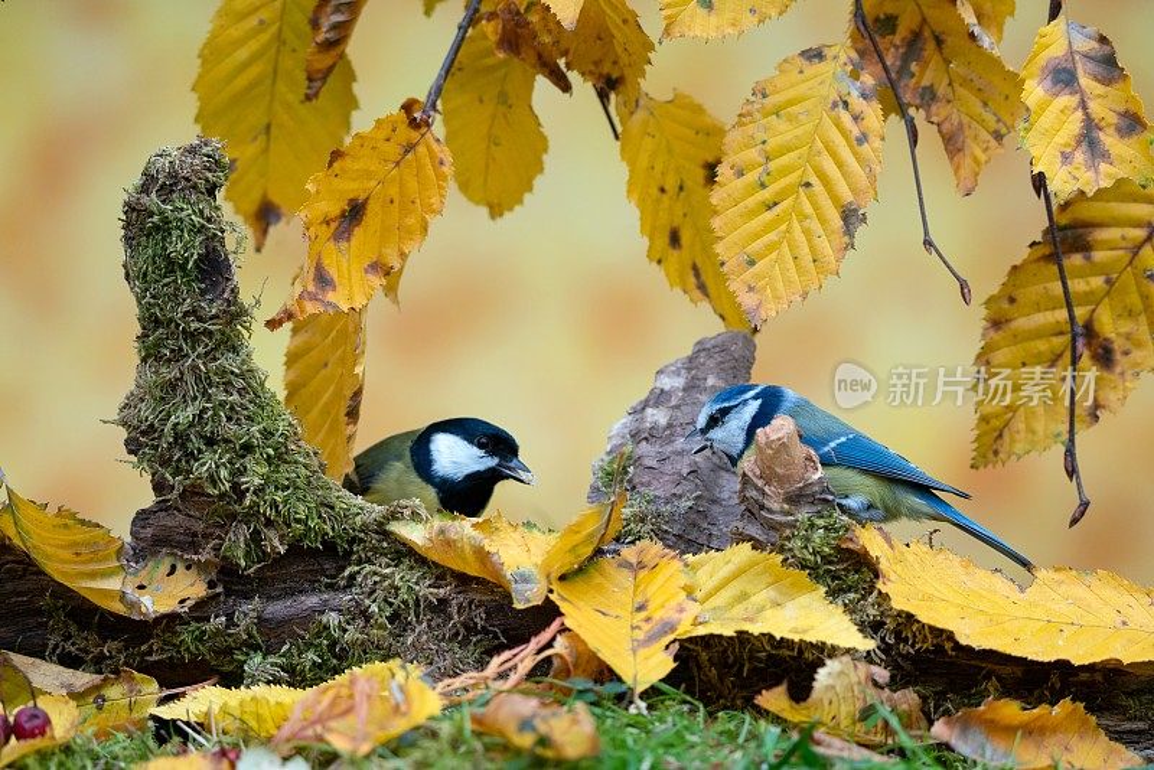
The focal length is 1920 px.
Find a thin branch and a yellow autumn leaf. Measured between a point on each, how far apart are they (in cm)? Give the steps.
Thin branch: pixel (1075, 353), depth ≈ 54.1 cm
Yellow autumn leaf: pixel (795, 179), depth ≈ 51.5 cm
Offset across the image ≈ 9.4 cm
Depth offset = 54.1 - 51.5 = 2.6 cm
Straight-line distance = √(offset across the image² + depth offset²) = √(9.4² + 2.6²) = 9.8 cm
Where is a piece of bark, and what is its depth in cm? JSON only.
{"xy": [668, 453], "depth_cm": 64.6}
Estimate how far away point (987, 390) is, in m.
0.595
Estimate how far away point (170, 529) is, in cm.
56.1
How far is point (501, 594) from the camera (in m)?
0.558
